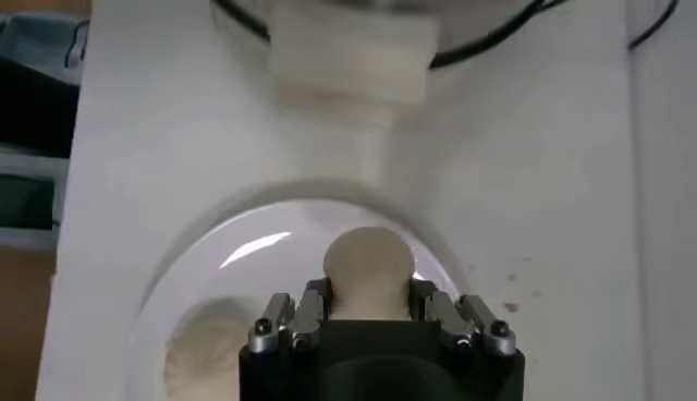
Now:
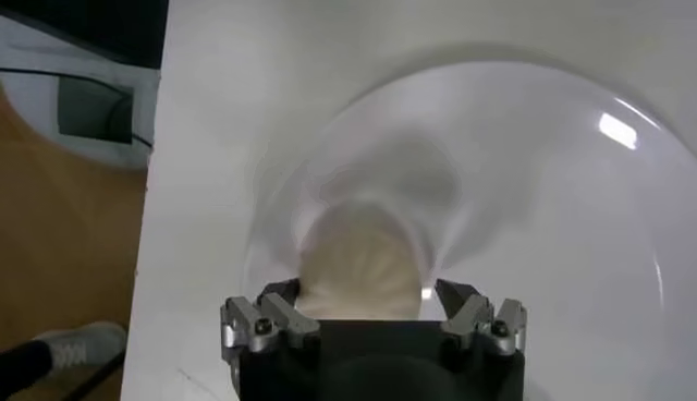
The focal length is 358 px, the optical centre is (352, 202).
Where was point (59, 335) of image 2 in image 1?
out of view
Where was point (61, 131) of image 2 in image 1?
out of view
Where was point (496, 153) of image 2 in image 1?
[300, 261]
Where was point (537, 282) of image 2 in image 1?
hidden
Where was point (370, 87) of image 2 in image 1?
[219, 223]
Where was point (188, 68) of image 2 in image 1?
[92, 216]
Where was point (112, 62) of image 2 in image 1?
[32, 157]
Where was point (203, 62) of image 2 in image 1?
[102, 212]
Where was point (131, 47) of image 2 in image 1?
[52, 146]
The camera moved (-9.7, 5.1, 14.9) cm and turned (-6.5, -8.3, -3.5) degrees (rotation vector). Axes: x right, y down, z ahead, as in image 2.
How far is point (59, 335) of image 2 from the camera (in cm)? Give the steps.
Match in image 1: out of view, so can't triangulate
Depth ~ 89.9 cm
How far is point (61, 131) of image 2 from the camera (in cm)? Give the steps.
Match in image 1: out of view, so can't triangulate
Depth ~ 76.4 cm
